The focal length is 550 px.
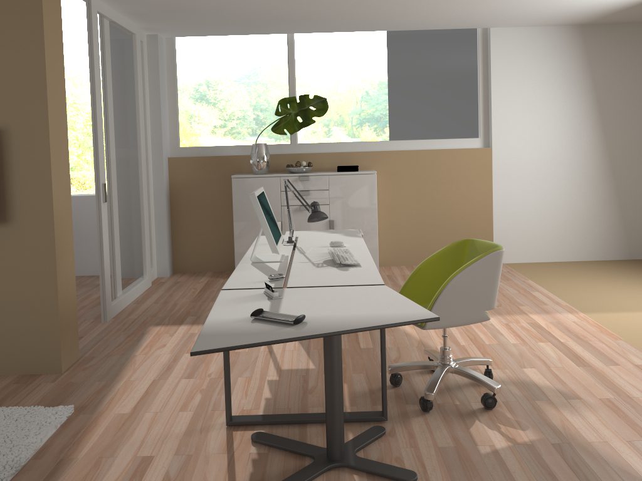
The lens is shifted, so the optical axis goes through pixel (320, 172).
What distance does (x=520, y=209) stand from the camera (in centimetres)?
619

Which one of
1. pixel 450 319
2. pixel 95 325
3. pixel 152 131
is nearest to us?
pixel 450 319

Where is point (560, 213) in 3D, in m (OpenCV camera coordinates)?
(2.69, 0.46, 6.19)

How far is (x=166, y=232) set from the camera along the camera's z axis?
6.00 meters

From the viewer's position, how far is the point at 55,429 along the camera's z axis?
2745mm

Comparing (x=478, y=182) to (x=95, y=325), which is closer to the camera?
(x=95, y=325)

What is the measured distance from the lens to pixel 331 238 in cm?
408

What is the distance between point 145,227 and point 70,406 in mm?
2707

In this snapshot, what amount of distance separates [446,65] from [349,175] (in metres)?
1.72

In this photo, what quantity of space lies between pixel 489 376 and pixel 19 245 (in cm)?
293

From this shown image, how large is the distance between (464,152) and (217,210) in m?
2.83

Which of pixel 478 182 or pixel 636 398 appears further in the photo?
pixel 478 182

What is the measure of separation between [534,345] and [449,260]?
1.06 m

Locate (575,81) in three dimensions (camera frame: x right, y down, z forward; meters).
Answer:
(2.83, -1.01, 6.12)

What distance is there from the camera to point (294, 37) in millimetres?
6187

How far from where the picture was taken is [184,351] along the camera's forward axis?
12.4 ft

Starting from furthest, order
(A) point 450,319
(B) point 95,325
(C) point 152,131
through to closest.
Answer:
(C) point 152,131, (B) point 95,325, (A) point 450,319

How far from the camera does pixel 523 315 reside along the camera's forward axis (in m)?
4.34

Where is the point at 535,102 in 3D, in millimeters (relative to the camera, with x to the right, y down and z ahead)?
(2379, -778, 6130)

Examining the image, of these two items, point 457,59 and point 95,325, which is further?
point 457,59

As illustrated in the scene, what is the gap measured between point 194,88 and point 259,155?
1.16 metres

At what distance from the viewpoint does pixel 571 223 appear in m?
6.20

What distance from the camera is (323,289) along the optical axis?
2.64 meters
